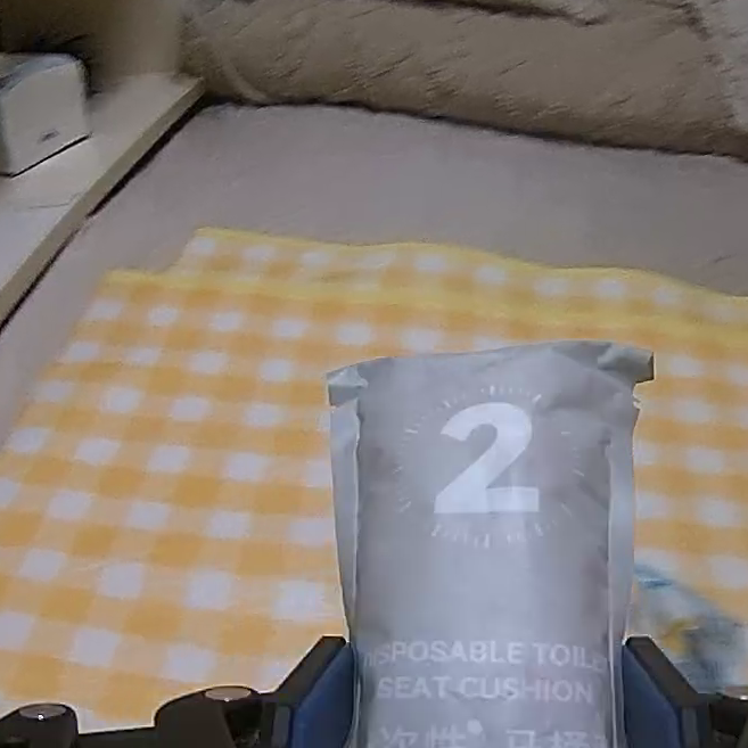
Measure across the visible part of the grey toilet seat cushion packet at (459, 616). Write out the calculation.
Physical span ≈ 5.2 cm
Edge pixels: (346, 617), (629, 616)
Span in pixels = sqrt((629 - 346)^2 + (617 - 616)^2) = 283 px
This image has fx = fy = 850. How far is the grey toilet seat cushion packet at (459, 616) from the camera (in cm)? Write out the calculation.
Depth = focal length * physical span / span in pixels = 850 * 5.2 / 283 = 15.6 cm
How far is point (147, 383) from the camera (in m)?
0.435
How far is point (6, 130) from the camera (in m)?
0.554
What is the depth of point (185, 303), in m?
0.492
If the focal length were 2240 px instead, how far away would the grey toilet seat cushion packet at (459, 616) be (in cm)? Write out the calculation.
Depth = focal length * physical span / span in pixels = 2240 * 5.2 / 283 = 41.2 cm
